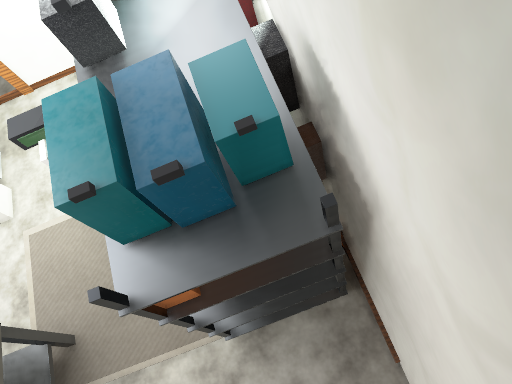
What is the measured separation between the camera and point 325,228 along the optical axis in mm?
1692

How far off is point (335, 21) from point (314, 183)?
0.744m

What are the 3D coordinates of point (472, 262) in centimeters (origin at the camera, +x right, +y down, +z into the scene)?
(47.0, 15.3, 90.1)

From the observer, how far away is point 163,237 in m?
1.833

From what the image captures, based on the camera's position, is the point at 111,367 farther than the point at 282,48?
Yes

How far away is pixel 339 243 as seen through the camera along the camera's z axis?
194.3 centimetres

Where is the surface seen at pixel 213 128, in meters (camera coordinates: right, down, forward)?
(-0.155, -0.231, 1.510)

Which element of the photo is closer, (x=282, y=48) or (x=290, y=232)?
(x=290, y=232)

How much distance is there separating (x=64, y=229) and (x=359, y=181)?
3.236 m

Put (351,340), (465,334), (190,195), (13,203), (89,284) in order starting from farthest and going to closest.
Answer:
(13,203)
(89,284)
(351,340)
(190,195)
(465,334)

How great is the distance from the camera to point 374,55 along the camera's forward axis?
3.235ft

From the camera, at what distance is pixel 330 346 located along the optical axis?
10.256 ft

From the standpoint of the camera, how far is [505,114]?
22.55 inches

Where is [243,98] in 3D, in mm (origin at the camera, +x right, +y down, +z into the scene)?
(-46, -346, 1534)

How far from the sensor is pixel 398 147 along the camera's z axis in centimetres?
108.4

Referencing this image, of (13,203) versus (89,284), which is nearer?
(89,284)

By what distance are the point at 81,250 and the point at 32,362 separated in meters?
1.026

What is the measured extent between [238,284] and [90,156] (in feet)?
3.238

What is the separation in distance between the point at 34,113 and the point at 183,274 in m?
1.482

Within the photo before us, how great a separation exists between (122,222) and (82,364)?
240.1 cm

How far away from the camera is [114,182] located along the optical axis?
4.640 ft

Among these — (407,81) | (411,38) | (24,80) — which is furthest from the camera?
(24,80)

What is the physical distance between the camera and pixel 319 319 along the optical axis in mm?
3218
